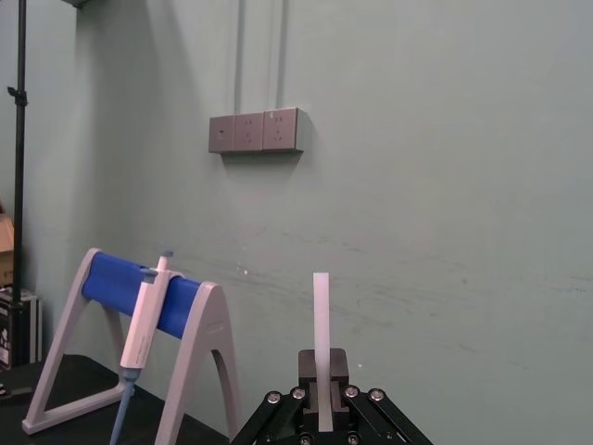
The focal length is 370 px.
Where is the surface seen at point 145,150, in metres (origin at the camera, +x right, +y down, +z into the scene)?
(-0.466, -0.235, 1.098)

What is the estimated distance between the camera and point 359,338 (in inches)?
28.79

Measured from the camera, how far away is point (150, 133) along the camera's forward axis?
1085mm

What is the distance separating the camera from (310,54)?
776 millimetres

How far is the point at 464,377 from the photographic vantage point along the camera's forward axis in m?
0.624

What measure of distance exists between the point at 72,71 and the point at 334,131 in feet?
3.747

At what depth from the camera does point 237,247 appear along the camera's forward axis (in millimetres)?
903

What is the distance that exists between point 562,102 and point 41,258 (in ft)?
5.907

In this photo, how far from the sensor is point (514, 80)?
1.880ft

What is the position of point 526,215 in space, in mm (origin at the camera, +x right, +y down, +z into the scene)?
(356, -20, 568)

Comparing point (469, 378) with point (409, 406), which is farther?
point (409, 406)

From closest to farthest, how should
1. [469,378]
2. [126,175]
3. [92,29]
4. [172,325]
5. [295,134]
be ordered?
[172,325] < [469,378] < [295,134] < [126,175] < [92,29]

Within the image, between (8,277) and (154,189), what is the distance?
3.151 ft

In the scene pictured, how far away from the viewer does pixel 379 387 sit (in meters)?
0.709

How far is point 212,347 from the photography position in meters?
0.436

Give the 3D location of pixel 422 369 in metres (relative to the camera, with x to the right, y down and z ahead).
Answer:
(0.223, 0.258, 0.664)

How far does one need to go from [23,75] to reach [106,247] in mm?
552

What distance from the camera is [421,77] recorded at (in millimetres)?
652

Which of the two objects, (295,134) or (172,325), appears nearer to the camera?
(172,325)

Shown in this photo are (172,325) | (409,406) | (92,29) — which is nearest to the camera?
(172,325)

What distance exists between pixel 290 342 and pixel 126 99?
0.909 m

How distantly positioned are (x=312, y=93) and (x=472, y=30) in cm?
31.5

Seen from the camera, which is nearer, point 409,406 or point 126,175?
point 409,406
